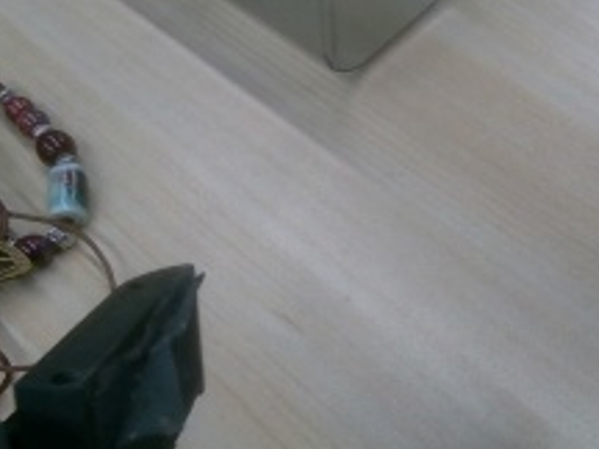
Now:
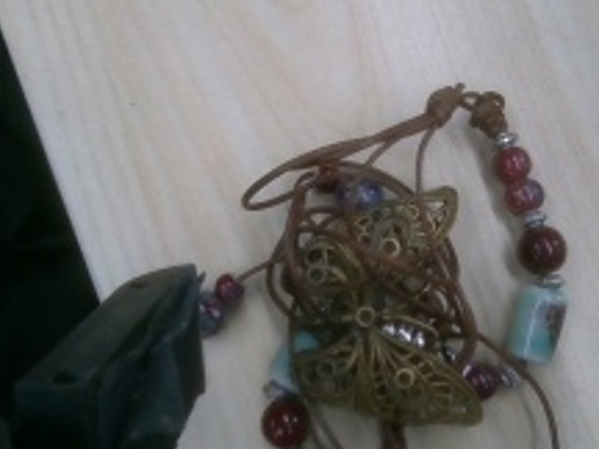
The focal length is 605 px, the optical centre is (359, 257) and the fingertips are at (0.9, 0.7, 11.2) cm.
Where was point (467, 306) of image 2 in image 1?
out of view
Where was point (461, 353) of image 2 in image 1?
out of view
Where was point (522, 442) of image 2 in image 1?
[93, 281]
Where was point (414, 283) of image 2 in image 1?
out of view
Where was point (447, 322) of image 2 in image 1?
out of view
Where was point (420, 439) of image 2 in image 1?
out of view
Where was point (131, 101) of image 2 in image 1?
out of view
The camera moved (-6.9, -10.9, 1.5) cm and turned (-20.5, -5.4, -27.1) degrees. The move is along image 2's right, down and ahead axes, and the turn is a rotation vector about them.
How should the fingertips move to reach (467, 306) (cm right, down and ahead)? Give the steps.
Same point in image 1: out of view, so can't triangulate
Depth ≈ 12.0 cm
Right of the camera = (x - centre x) × depth / focal length = (467 - 359) × 12.0 / 605 = 2.1 cm
Down from the camera = (y - centre y) × depth / focal length = (306 - 257) × 12.0 / 605 = 1.0 cm
From the fingertips = (right, down, depth) - fingertips = (2.1, 1.0, 12.0) - (0.9, 0.7, 11.2) = (1.2, 0.3, 0.8) cm
Would closing now pinch that exact spot? maybe
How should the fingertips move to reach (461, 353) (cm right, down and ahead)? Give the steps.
Same point in image 1: out of view, so can't triangulate
Depth ≈ 11.8 cm
Right of the camera = (x - centre x) × depth / focal length = (461 - 359) × 11.8 / 605 = 2.0 cm
Down from the camera = (y - centre y) × depth / focal length = (353 - 257) × 11.8 / 605 = 1.9 cm
From the fingertips = (right, down, depth) - fingertips = (2.0, 1.9, 11.8) - (0.9, 0.7, 11.2) = (1.1, 1.2, 0.6) cm
Would closing now pinch that exact spot? maybe
